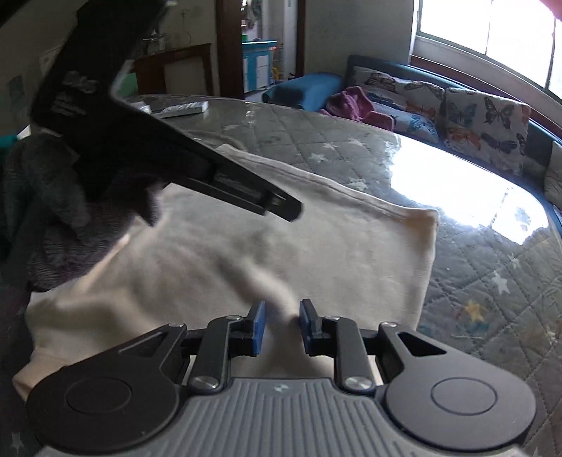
Measured in 3D, the distance from the remote near (182, 109) to the point at (488, 135) is 160.8 cm.
From the point at (200, 245) to the point at (236, 114) it is 34.3 cm.
The remote near (182, 109) appears at a camera distance of 45.9 cm.
The segment joining the point at (216, 90) and the point at (250, 112) has a length of 215.9 cm.
The photo places the point at (231, 181) at a depth of 11.3 cm.
The range from the camera to the point at (488, 135) is 109.1 cm.
